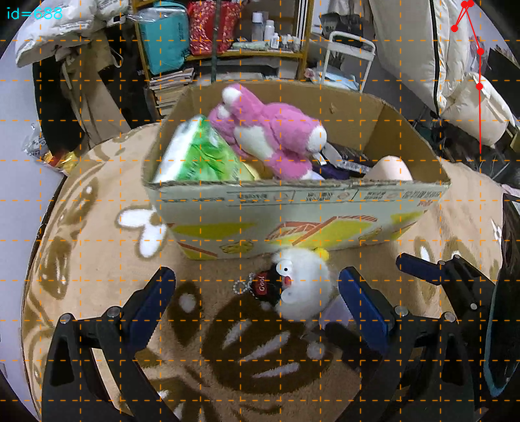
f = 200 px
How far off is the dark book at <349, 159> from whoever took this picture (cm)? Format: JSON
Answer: {"value_cm": 22.1}
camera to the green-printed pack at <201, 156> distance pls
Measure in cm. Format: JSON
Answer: {"value_cm": 10.6}
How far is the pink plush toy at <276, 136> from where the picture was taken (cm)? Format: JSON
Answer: {"value_cm": 14.0}
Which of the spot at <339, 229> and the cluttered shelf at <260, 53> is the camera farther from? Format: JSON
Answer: {"value": "cluttered shelf at <260, 53>"}
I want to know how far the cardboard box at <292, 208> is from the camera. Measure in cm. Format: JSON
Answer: {"value_cm": 11.9}
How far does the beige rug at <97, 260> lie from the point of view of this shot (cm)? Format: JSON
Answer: {"value_cm": 17.5}
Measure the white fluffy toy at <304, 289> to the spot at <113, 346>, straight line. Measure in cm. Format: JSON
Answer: {"value_cm": 12.9}
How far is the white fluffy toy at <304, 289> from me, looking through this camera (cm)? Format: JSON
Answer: {"value_cm": 14.0}
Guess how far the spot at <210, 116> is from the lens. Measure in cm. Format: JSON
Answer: {"value_cm": 17.2}
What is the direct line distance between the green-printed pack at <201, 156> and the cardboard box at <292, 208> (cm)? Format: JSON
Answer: {"value_cm": 6.1}
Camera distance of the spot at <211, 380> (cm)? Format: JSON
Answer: {"value_cm": 12.7}
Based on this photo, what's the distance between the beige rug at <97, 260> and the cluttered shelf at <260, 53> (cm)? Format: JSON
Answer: {"value_cm": 85.9}
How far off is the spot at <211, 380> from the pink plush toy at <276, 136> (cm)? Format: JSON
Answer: {"value_cm": 21.1}
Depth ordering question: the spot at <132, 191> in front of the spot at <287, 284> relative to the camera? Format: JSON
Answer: {"value": false}
